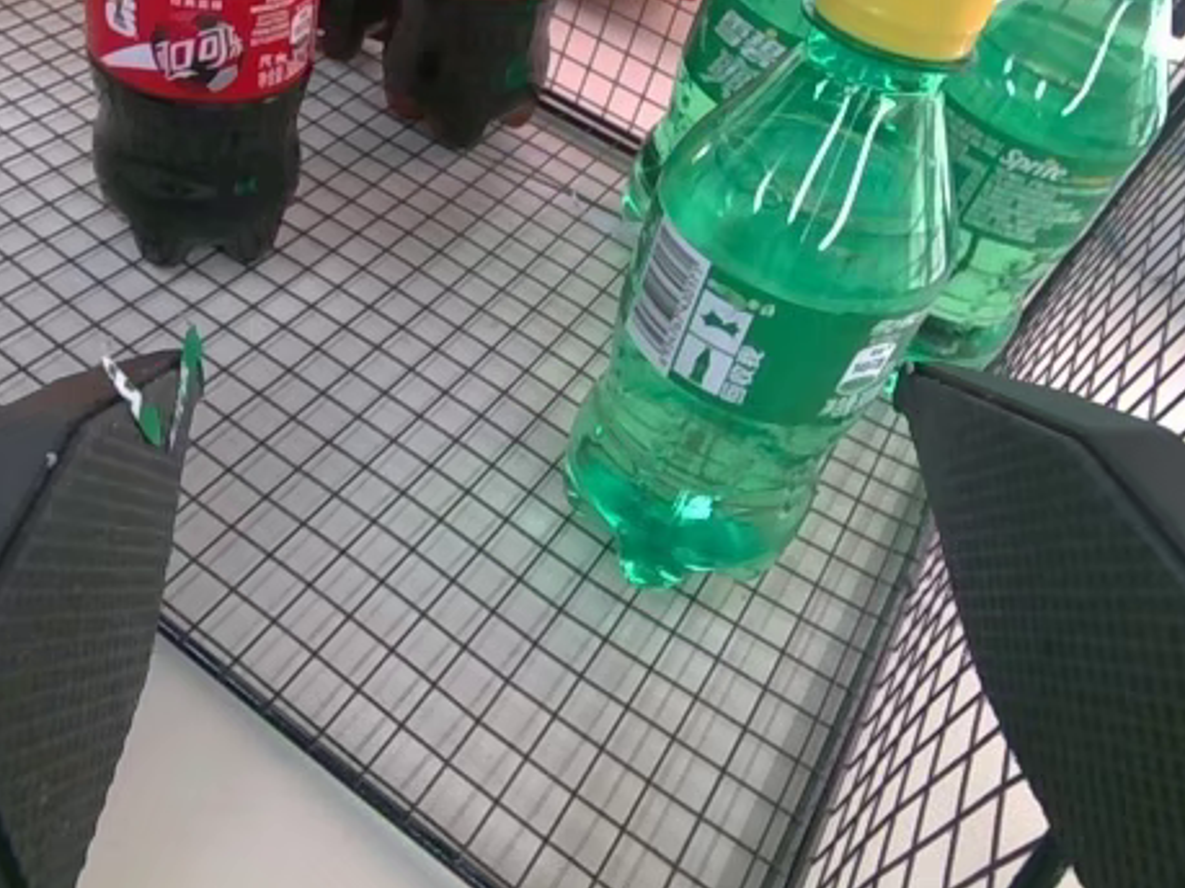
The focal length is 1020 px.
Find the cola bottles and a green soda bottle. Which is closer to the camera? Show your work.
Cola bottles: pixel (194, 21), depth ~ 25.4 cm
Green soda bottle: pixel (775, 254), depth ~ 19.3 cm
Compare the depths: 19.3 < 25.4
Answer: green soda bottle
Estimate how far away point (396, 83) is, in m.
0.372
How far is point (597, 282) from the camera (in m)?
0.357
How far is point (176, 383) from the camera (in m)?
0.096
